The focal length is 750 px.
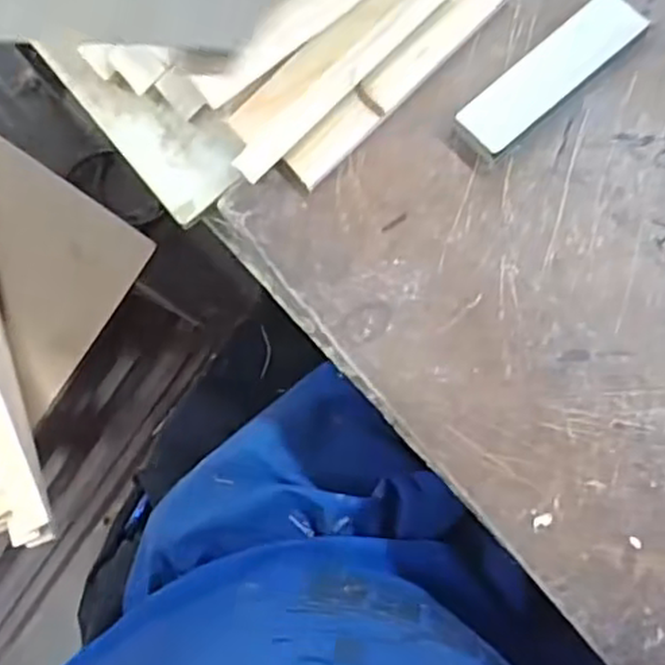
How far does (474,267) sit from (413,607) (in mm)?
189

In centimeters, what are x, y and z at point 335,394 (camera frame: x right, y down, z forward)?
(0.2, 4.3, 51.9)

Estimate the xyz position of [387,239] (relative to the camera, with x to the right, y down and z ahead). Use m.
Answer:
(0.031, -0.052, 0.425)

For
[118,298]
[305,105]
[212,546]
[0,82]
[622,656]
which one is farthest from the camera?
[0,82]

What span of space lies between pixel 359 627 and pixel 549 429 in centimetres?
14.3

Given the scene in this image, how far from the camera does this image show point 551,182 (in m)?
0.423

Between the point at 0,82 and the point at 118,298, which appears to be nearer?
the point at 118,298

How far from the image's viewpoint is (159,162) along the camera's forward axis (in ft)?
1.484

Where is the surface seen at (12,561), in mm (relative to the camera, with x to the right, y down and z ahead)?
(-394, 283, 912)

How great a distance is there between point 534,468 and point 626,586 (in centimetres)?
7.4

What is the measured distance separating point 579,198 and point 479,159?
59 mm

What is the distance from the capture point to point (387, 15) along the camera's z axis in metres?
0.427

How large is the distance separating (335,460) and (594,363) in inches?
7.20

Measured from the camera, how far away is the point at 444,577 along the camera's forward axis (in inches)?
19.21

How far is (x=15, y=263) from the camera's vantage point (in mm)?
755

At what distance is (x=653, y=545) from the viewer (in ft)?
1.275

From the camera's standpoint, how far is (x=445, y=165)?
16.91 inches

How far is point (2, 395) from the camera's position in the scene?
681 mm

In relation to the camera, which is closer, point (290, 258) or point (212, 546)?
point (290, 258)

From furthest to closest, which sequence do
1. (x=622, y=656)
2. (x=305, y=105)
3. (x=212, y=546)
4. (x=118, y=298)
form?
(x=118, y=298) → (x=212, y=546) → (x=305, y=105) → (x=622, y=656)

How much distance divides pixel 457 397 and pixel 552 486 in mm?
68

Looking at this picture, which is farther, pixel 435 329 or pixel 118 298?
pixel 118 298

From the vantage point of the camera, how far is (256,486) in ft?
1.617
